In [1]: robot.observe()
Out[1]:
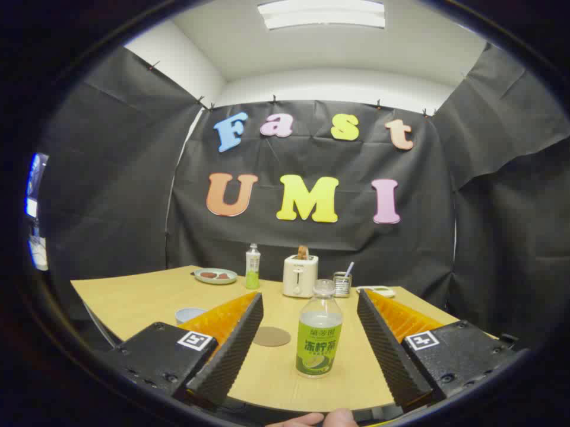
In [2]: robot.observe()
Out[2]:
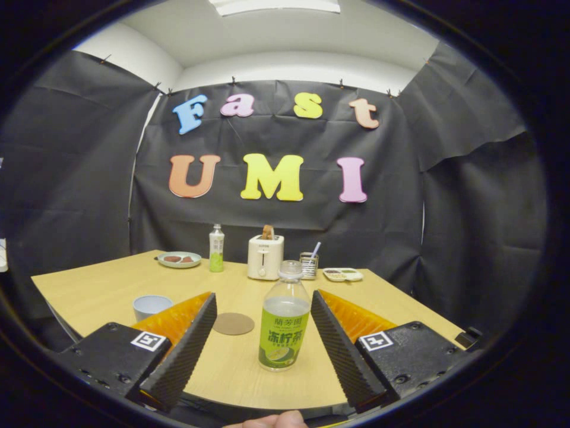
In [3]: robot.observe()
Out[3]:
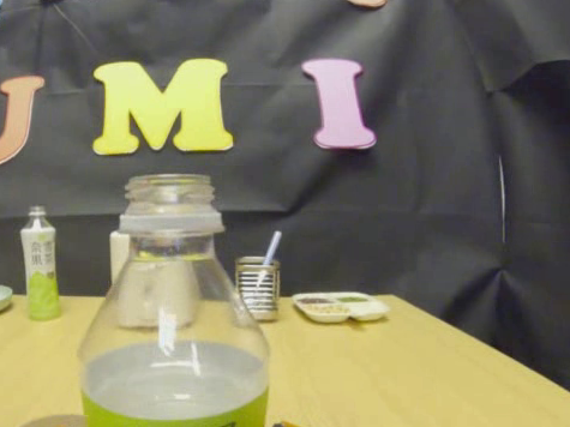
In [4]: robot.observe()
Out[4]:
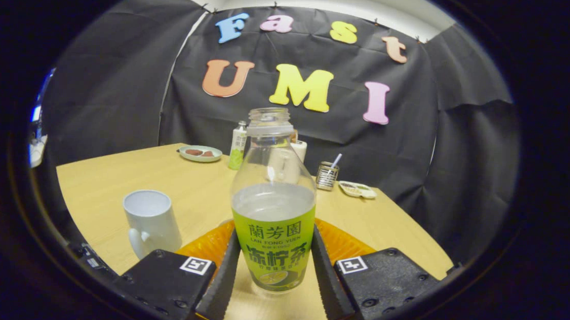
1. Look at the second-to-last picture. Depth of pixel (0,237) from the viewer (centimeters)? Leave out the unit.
72.2
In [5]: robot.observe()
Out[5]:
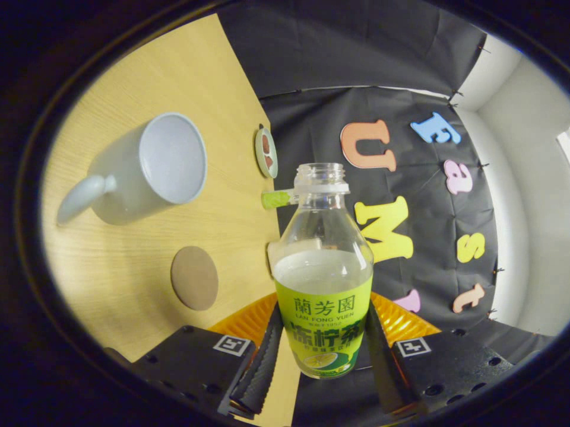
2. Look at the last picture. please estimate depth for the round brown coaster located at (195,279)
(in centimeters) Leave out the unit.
27.0
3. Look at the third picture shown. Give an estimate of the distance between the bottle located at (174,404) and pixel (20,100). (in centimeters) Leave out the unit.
99.3
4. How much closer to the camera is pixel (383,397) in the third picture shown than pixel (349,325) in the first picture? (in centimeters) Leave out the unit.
6.5
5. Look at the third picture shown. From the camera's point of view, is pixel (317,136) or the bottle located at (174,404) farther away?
pixel (317,136)
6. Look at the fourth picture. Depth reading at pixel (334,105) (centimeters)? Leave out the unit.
79.1
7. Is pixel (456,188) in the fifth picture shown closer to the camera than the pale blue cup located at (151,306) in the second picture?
No
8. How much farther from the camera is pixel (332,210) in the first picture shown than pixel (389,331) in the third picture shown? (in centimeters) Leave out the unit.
44.1
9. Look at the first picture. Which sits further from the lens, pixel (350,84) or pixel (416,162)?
pixel (350,84)
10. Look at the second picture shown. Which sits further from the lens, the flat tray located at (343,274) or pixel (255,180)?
pixel (255,180)
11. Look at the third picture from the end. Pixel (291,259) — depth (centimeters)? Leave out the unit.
86.5
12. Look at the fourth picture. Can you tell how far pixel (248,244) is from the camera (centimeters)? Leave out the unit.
10.3
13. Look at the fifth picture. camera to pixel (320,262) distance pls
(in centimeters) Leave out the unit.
9.5
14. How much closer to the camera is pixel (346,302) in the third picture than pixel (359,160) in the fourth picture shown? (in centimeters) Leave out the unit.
17.6
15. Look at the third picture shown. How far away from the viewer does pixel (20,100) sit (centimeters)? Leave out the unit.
76.6
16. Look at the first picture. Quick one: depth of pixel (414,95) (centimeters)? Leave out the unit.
103.7
